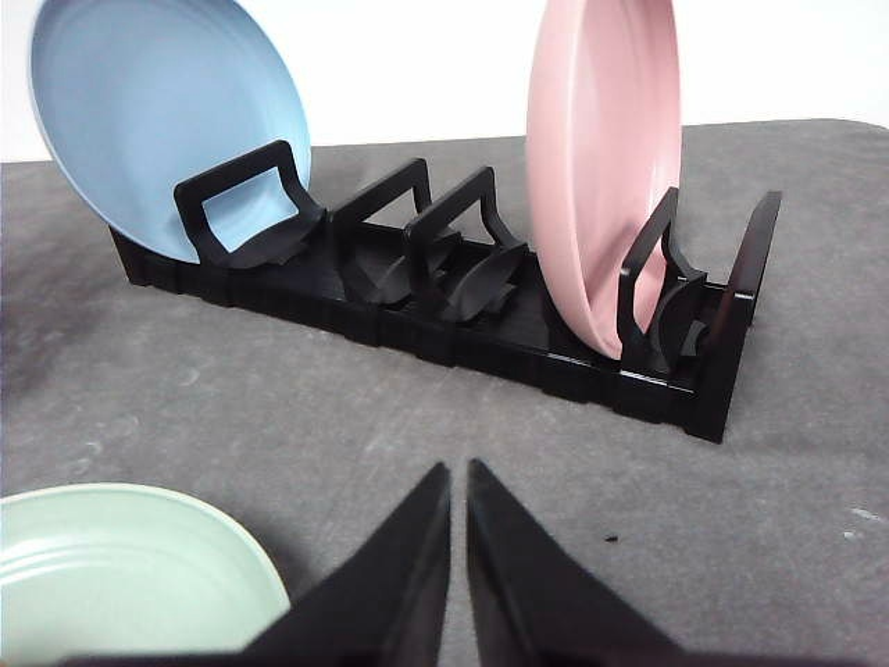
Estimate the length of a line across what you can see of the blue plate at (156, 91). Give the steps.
Real size: about 18.6 cm
Opposite edges: (43, 131), (307, 131)
Size in the image = 307 - 43 = 264 px
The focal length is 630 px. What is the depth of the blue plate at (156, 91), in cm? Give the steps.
Distance = focal length * real size / size in the image = 630 * 18.6 / 264 = 44.4 cm
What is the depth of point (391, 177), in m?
0.388
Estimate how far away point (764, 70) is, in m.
0.639
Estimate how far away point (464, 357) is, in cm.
34.2
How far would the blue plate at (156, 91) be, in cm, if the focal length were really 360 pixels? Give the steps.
Distance = focal length * real size / size in the image = 360 * 18.6 / 264 = 25.4 cm
